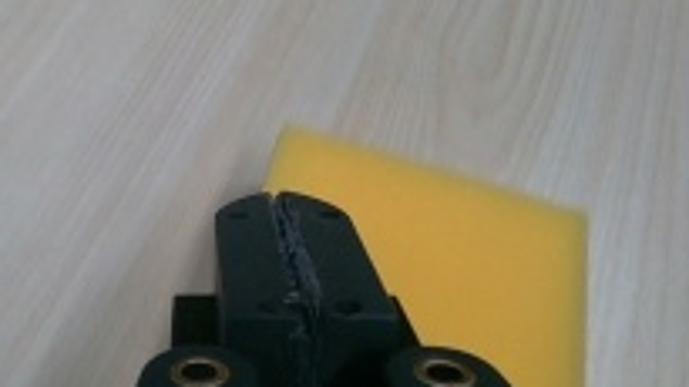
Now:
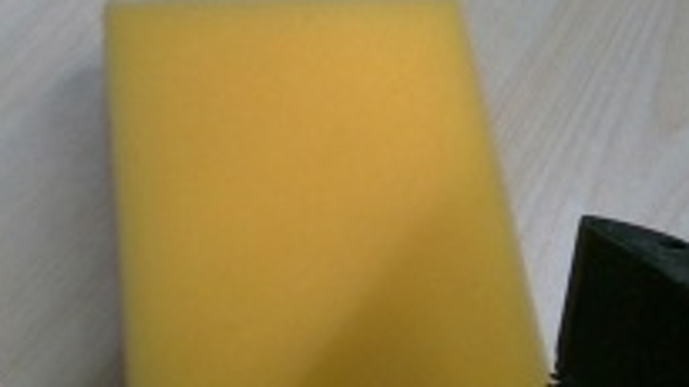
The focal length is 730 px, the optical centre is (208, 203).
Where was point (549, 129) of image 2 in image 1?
hidden
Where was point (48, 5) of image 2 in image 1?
out of view
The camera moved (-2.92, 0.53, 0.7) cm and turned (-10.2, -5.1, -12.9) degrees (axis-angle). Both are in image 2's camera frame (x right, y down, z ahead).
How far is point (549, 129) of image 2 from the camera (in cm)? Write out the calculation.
Same point in image 1: hidden, so can't triangulate
Depth by eye ≈ 17.1 cm
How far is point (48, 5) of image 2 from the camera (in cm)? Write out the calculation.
Same point in image 1: out of view, so can't triangulate
Depth by eye ≈ 16.5 cm
